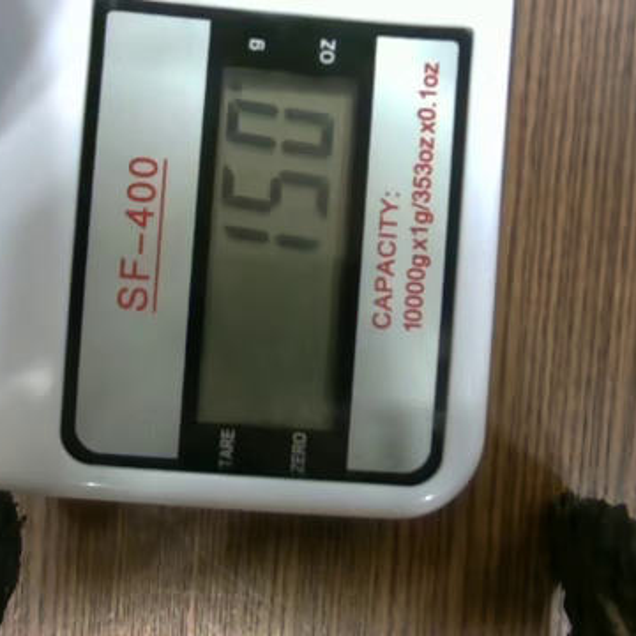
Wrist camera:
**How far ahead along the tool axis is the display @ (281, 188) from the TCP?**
The display is 13 millimeters ahead.

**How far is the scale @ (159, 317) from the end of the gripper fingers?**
About 41 millimeters.

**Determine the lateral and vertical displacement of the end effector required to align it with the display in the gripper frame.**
Approximately 2 millimeters left and 52 millimeters up.

